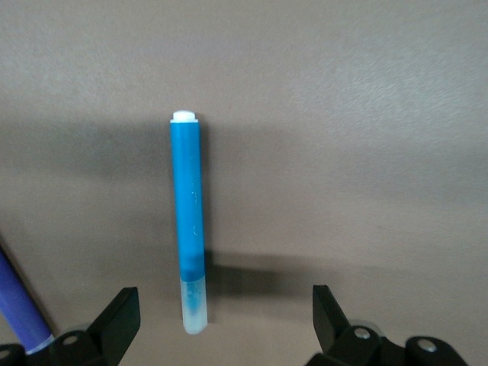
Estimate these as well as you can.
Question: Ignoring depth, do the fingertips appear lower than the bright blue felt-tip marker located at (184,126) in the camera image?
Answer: Yes.

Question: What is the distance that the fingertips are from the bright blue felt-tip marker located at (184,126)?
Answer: Looks like 93 millimetres.

